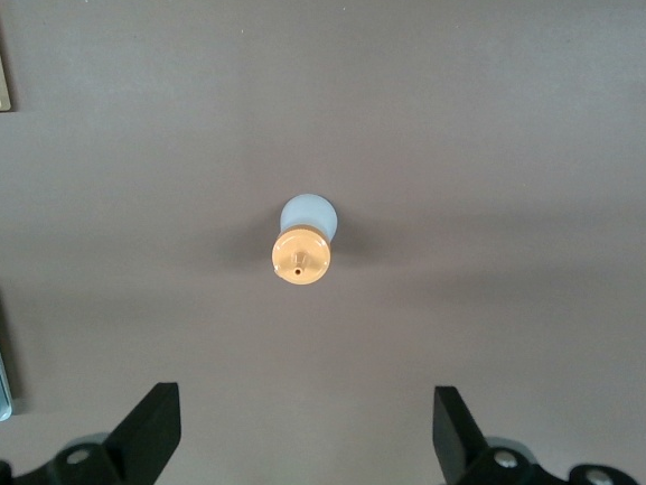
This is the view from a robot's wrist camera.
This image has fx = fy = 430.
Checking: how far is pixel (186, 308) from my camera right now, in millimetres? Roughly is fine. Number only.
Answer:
580
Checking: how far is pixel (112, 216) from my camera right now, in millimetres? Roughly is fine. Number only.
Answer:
550
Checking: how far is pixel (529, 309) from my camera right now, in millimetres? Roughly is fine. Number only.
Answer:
573
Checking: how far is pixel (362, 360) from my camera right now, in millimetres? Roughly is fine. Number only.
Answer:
595
